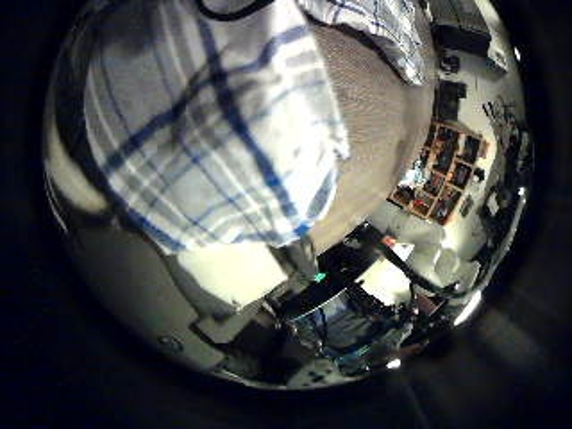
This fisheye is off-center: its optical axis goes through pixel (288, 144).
Input: how far between point x=369, y=83 and point x=372, y=120
Give it in m. Digits only.
Output: 0.040
Input: Please tell me the depth of point x=388, y=217 as seen from the camera. Give it in m. Digits only.
Output: 0.310
Input: What's the depth of point x=340, y=68 in this frame, in m? Digits only.
Output: 0.086
